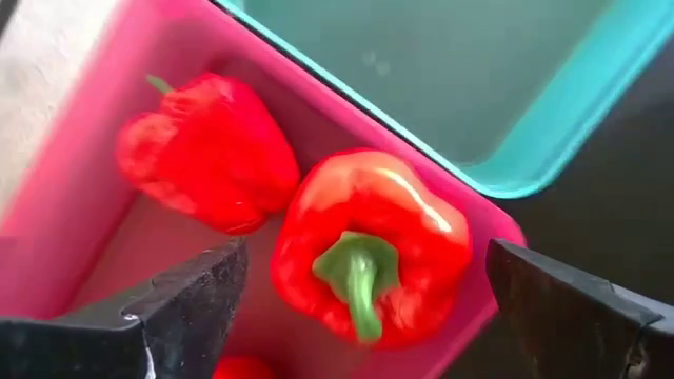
> From this vantage point, how far off is the glossy red bell pepper near column 369, row 247?
0.106 m
> Distance from the glossy red bell pepper near column 369, row 247 to the shallow pink plastic tray near column 63, row 158?
0.157 m
> Which is further off, the surface at column 275, row 163 or the surface at column 163, row 275?
The surface at column 275, row 163
> camera to the shallow pink plastic tray near column 63, row 158 distance pls
0.163 m
